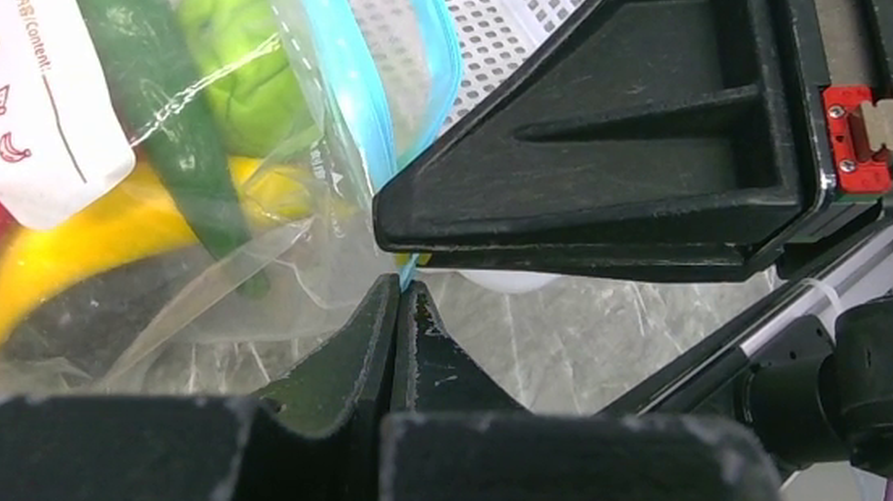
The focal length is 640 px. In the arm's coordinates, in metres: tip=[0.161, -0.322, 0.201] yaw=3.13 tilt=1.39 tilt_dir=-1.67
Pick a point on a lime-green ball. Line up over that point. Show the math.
Lime-green ball: at (246, 68)
Spot straight below the gripper: (404, 292)
Offset right in the picture ≈ -0.045 m
Offset up in the picture ≈ 0.050 m
Picture right, in the arm's axes = (cos(yaw), sin(yaw)) = (cos(3.13), sin(3.13)) = (-1.000, 0.012)
Picture up, in the arm's axes = (-sin(yaw), cos(yaw)) = (-0.012, -1.000)
Move = offset right · picture right + offset up · picture up = -0.045 · (-1.000, 0.012) + 0.050 · (-0.012, -1.000) = (0.044, -0.051) m
Target = tip + move = (0.161, -0.322) + (0.044, -0.051) = (0.205, -0.373) m
Length of the move = √(0.044² + (-0.051)²) = 0.067 m
Lined up to begin with (within 0.02 m)? 0.067 ≥ 0.02, so no
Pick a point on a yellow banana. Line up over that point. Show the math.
Yellow banana: at (68, 252)
Spot straight below the gripper: (404, 292)
Offset right in the picture ≈ -0.074 m
Offset up in the picture ≈ 0.009 m
Picture right, in the arm's axes = (cos(yaw), sin(yaw)) = (cos(3.13), sin(3.13)) = (-1.000, 0.012)
Picture up, in the arm's axes = (-sin(yaw), cos(yaw)) = (-0.012, -1.000)
Move = offset right · picture right + offset up · picture up = -0.074 · (-1.000, 0.012) + 0.009 · (-0.012, -1.000) = (0.074, -0.010) m
Target = tip + move = (0.161, -0.322) + (0.074, -0.010) = (0.235, -0.332) m
Length of the move = √(0.074² + (-0.010)²) = 0.075 m
Lined up to begin with (within 0.02 m)? 0.075 ≥ 0.02, so no
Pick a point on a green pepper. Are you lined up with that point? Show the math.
Green pepper: at (117, 26)
Spot straight below the gripper: (404, 292)
Offset right in the picture ≈ -0.076 m
Offset up in the picture ≈ 0.060 m
Picture right, in the arm's axes = (cos(yaw), sin(yaw)) = (cos(3.13), sin(3.13)) = (-1.000, 0.012)
Picture up, in the arm's axes = (-sin(yaw), cos(yaw)) = (-0.012, -1.000)
Move = offset right · picture right + offset up · picture up = -0.076 · (-1.000, 0.012) + 0.060 · (-0.012, -1.000) = (0.075, -0.061) m
Target = tip + move = (0.161, -0.322) + (0.075, -0.061) = (0.236, -0.383) m
Length of the move = √(0.075² + (-0.061)²) = 0.097 m
Lined up (within 0.02 m)? 0.097 ≥ 0.02, so no
